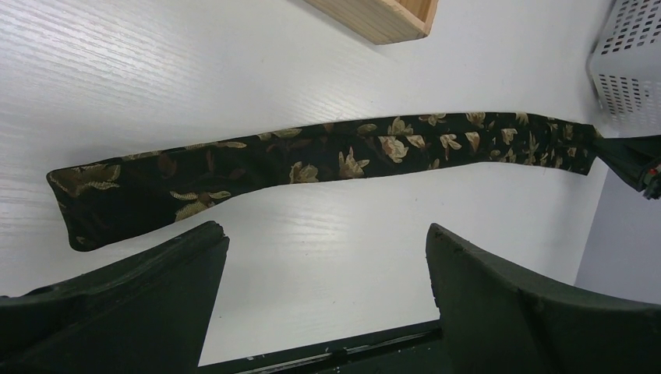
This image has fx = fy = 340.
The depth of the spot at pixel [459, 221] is 37.9 cm.
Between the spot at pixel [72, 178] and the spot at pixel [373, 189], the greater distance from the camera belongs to the spot at pixel [373, 189].
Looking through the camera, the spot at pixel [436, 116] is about 30.9 cm away.
